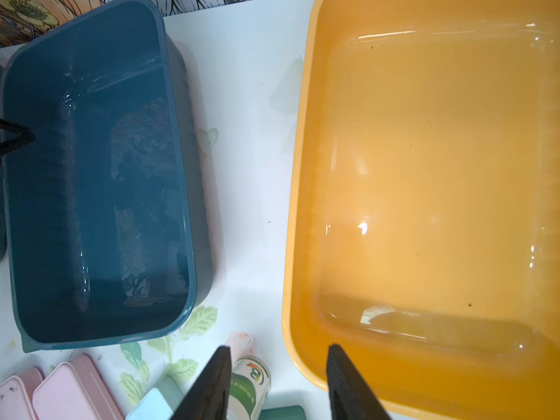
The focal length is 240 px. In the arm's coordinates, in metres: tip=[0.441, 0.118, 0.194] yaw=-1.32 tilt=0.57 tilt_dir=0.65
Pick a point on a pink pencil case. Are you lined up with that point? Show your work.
Pink pencil case: pixel (72, 394)
Where the gripper would land: (316, 276)
Error right in the picture ≈ -0.316 m
Error up in the picture ≈ -0.154 m
Picture right, in the arm's axes = (cos(yaw), sin(yaw)) = (cos(-1.32), sin(-1.32)) = (0.248, -0.969)
Picture up, in the arm's axes = (-sin(yaw), cos(yaw)) = (0.969, 0.248)
Move = error right * picture right + error up * picture up = -0.316 * (0.248, -0.969) + (-0.154) * (0.969, 0.248) = (-0.228, 0.268) m
Goal = tip + move = (0.441, 0.118) + (-0.228, 0.268) = (0.213, 0.386) m
Length of the move = sqrt((-0.228)^2 + 0.268^2) = 0.352 m
Lined up (within 0.02 m)? 0.352 >= 0.02, so no
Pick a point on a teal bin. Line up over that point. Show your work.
Teal bin: pixel (110, 255)
Where the gripper would land: (316, 276)
Error right in the picture ≈ -0.296 m
Error up in the picture ≈ 0.013 m
Picture right, in the arm's axes = (cos(yaw), sin(yaw)) = (cos(-1.32), sin(-1.32)) = (0.248, -0.969)
Picture up, in the arm's axes = (-sin(yaw), cos(yaw)) = (0.969, 0.248)
Move = error right * picture right + error up * picture up = -0.296 * (0.248, -0.969) + 0.013 * (0.969, 0.248) = (-0.061, 0.290) m
Goal = tip + move = (0.441, 0.118) + (-0.061, 0.290) = (0.380, 0.408) m
Length of the move = sqrt((-0.061)^2 + 0.290^2) = 0.296 m
Already lined up (within 0.02 m)? 0.296 >= 0.02, so no
